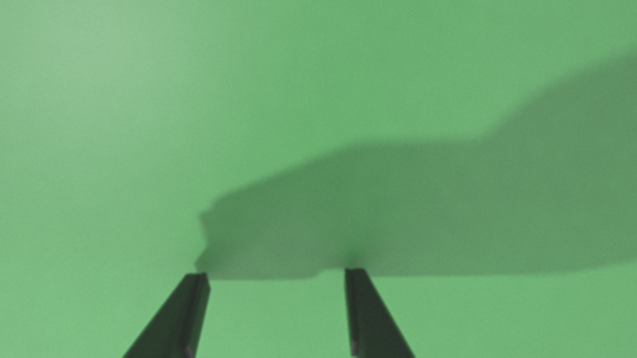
distance camera the spot at pixel (487, 130)
A rough figure will do.
78 mm.
Camera distance of the spot at pixel (144, 159)? A rough figure will do.
81 mm.
i need the depth for the spot at pixel (274, 334)
A rough figure will do.
124 mm.
Give me the depth of the spot at pixel (75, 232). A rough figure will do.
94 mm.
Length of the straight line joining the spot at pixel (75, 232) and the spot at pixel (528, 13)? A rough figure will do.
105 mm.
